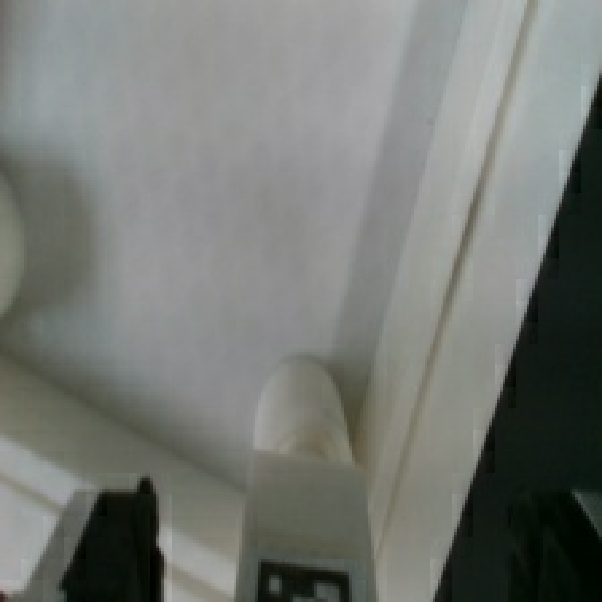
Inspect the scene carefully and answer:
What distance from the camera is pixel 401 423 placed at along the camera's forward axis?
0.124 meters

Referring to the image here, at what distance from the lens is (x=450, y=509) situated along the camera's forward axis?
0.422 ft

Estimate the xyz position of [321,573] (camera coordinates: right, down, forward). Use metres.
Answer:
(0.003, 0.033, 0.090)

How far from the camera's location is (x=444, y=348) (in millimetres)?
122

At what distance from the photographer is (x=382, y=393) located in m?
0.133

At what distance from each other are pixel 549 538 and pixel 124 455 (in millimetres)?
115

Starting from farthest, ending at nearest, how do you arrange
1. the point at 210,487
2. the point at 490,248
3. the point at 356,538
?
the point at 210,487, the point at 490,248, the point at 356,538

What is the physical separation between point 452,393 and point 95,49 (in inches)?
4.74

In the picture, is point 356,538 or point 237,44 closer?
point 356,538

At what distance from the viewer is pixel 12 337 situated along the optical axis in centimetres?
13.6

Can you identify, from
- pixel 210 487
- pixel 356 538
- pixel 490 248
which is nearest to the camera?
pixel 356 538

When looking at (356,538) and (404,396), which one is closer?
(356,538)

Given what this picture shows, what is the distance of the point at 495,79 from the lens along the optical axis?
113 millimetres

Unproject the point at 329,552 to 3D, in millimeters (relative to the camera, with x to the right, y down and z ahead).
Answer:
(5, 31, 93)

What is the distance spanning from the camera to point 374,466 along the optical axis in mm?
127

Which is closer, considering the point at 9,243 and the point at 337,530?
the point at 337,530

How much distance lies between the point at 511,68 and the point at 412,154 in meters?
0.033

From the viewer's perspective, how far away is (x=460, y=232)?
11.7 cm

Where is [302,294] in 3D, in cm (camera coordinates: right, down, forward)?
(-0.1, 0.0, 14.2)

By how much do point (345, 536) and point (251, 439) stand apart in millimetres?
57

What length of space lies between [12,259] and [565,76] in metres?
0.160

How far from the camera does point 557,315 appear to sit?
15.4cm

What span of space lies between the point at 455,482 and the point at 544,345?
54 millimetres
